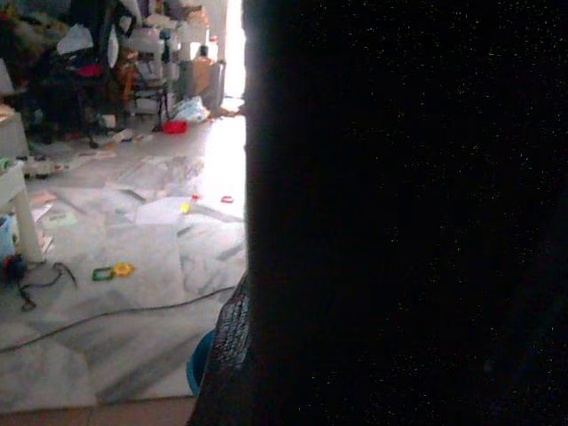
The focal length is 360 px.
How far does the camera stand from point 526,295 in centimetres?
6.0

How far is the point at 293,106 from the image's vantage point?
0.051m

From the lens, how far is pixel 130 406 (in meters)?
0.922

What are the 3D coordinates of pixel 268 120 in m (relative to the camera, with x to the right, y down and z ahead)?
(-0.002, -0.012, 0.051)

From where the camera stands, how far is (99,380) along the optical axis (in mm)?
976

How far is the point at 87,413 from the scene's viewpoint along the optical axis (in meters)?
0.899

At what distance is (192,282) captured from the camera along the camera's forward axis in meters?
1.360

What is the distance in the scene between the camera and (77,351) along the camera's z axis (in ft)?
3.432

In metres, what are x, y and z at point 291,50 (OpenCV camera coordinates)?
(0.001, -0.021, 0.050)

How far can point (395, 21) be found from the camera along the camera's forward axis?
4.9 cm

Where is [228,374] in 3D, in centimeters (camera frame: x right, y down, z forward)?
(-1.0, 2.9, 6.4)

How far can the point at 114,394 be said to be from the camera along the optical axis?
94.6cm
